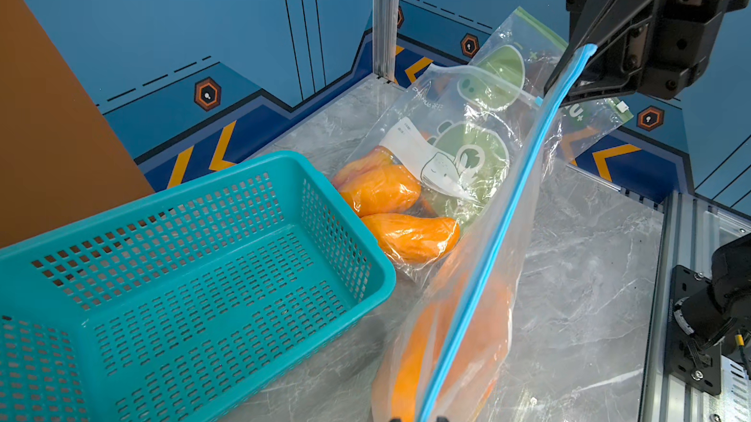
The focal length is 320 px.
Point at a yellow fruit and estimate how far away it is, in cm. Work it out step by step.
Pixel: (383, 191)
Edges: (377, 168), (382, 212)
Size in the image = √((382 - 377)² + (212 - 168)²) = 44 px
Actual size ≈ 6.1 cm
Distance from the camera = focal length · actual size / size in the image = 320 · 6.1 / 44 = 44.4 cm
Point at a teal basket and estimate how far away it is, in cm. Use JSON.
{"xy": [147, 312], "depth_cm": 40.4}
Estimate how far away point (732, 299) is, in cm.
39.8
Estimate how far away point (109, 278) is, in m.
0.38
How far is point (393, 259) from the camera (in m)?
0.45
